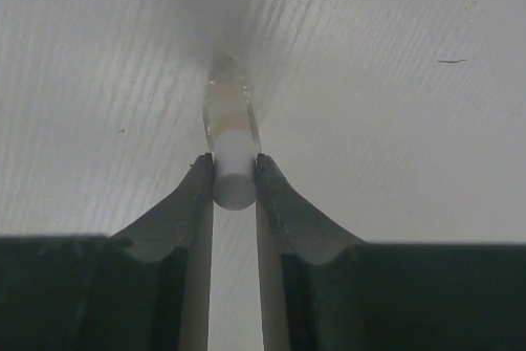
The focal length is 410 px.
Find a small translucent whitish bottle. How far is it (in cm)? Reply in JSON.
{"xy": [232, 131], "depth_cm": 15.7}
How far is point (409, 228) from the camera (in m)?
0.240
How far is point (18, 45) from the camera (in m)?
0.178
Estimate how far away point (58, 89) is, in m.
0.188
